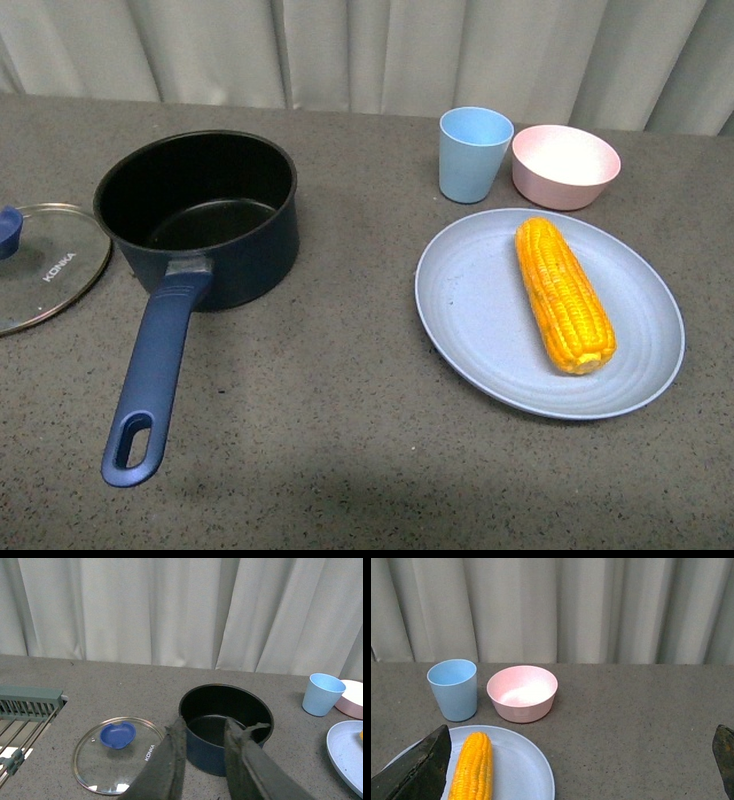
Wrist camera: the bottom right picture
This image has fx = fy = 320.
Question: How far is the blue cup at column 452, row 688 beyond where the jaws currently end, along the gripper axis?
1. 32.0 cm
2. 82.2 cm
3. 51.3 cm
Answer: 1

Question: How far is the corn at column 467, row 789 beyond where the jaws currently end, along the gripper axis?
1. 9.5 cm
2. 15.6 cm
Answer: 2

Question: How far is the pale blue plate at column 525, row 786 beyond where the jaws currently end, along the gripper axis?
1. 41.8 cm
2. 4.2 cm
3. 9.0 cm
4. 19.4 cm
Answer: 4

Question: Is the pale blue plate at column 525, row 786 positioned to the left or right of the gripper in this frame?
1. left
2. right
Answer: 1

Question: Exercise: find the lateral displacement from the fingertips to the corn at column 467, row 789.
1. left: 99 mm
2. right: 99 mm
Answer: 1

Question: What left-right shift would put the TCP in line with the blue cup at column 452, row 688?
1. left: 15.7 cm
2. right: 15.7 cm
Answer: 1

